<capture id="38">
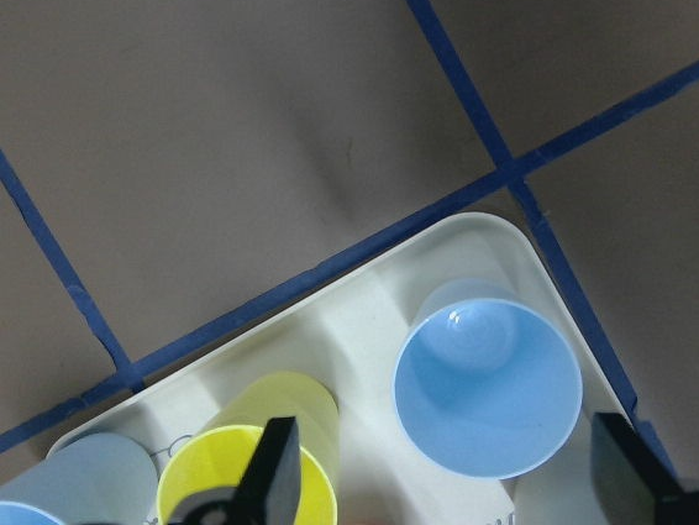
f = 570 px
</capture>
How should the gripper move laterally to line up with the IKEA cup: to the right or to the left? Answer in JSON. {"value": "right"}
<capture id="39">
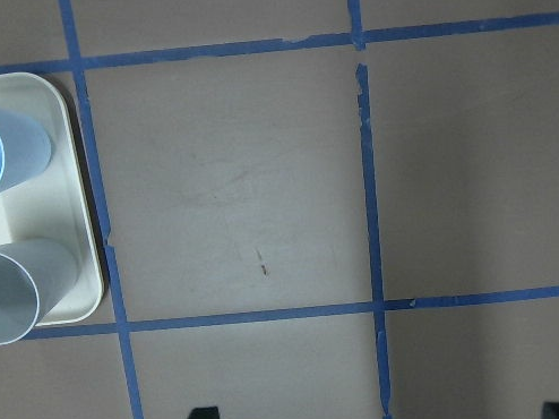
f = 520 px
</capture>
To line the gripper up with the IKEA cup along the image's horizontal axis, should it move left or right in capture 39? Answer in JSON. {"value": "left"}
